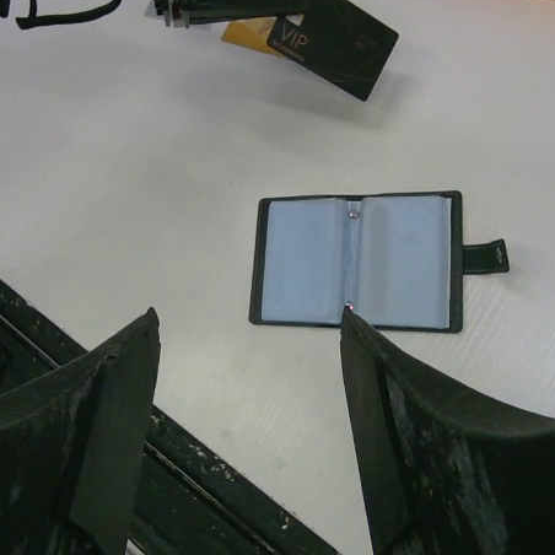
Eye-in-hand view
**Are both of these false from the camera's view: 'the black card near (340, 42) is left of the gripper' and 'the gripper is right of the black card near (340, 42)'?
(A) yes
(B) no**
(A)

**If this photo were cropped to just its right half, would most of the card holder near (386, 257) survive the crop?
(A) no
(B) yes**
(B)

